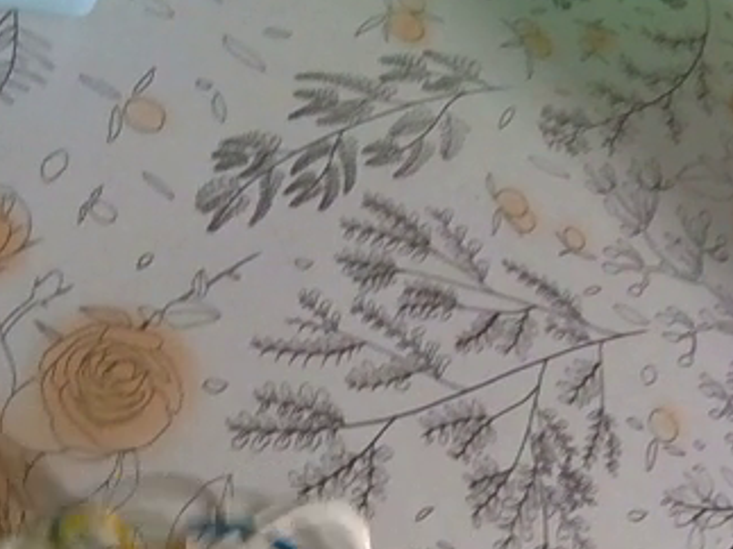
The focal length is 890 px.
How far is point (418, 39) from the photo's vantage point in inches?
9.97

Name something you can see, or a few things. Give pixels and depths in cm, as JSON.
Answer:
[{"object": "floral table", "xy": [561, 343], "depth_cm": 22.4}]

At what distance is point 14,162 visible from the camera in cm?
17.8

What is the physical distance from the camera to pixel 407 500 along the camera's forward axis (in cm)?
18.3

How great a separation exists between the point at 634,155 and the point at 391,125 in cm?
8.6

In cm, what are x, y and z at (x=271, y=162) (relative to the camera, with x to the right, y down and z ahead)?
(-2.2, -2.6, 20.8)

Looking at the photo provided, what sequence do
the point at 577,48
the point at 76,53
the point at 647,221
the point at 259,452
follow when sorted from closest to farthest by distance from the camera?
the point at 259,452
the point at 76,53
the point at 647,221
the point at 577,48

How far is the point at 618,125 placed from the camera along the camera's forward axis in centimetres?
27.7

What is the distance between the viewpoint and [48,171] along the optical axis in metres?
0.18

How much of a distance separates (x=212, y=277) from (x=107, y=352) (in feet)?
0.09

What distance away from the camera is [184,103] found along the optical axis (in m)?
0.20

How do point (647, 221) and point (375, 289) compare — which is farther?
point (647, 221)

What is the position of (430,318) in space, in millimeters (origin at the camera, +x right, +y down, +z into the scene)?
(15, 10, 208)

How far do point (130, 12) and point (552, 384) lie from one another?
0.14m

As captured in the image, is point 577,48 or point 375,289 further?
point 577,48

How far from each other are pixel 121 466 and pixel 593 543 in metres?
0.11

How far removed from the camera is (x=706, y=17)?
33.5 centimetres

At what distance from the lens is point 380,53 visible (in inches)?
9.57
